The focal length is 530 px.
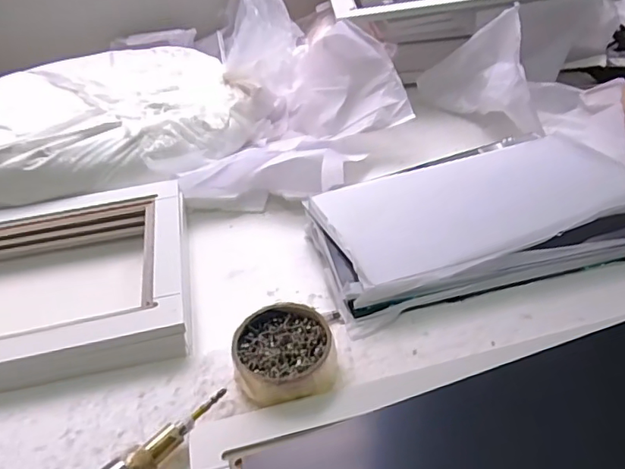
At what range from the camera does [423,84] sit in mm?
913

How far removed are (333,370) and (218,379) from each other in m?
0.101

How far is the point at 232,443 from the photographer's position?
1.321ft

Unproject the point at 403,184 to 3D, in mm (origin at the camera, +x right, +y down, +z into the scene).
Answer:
(108, -60, 630)

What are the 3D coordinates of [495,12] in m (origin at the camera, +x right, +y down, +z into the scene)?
(0.300, -0.363, 0.862)

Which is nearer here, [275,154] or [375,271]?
[375,271]

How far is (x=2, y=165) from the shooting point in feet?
2.134

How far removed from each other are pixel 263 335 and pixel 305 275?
139mm

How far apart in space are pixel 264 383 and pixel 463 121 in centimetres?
60.4

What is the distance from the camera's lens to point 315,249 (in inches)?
24.30

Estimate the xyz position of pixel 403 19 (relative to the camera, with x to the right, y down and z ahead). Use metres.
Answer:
(0.156, -0.371, 0.912)

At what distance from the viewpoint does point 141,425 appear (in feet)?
1.423

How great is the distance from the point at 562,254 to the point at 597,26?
0.610m

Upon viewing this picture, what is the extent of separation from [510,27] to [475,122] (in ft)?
0.497

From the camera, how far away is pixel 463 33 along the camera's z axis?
0.899 m

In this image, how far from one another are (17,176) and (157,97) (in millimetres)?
218

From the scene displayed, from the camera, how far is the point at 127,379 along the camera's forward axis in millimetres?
472

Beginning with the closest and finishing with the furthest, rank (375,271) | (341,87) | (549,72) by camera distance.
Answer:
(375,271)
(341,87)
(549,72)

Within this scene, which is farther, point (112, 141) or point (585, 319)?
point (112, 141)

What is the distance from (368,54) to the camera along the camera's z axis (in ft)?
2.716

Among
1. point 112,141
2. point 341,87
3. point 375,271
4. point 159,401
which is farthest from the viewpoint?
point 341,87

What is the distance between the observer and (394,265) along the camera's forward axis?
512 millimetres

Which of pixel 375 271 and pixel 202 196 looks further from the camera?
pixel 202 196
